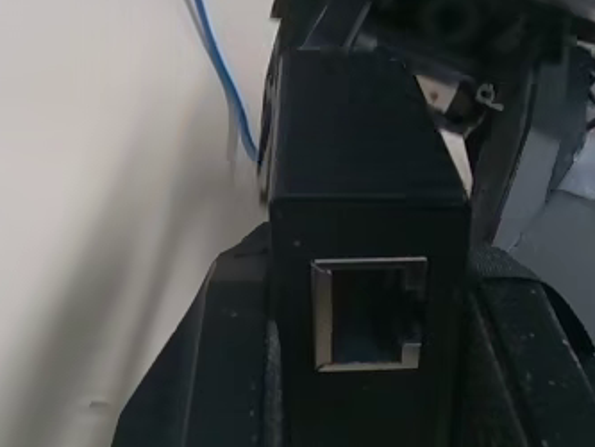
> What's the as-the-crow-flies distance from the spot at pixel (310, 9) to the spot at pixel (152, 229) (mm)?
approximately 149 mm
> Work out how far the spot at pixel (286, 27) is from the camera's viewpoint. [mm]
approximately 159 mm
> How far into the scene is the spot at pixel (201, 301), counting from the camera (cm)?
approximately 7.8 cm
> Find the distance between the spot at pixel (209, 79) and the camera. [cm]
approximately 39.7 cm
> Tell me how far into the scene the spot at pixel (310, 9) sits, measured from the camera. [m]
approximately 0.154 m
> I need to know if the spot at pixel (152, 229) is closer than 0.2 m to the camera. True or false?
false
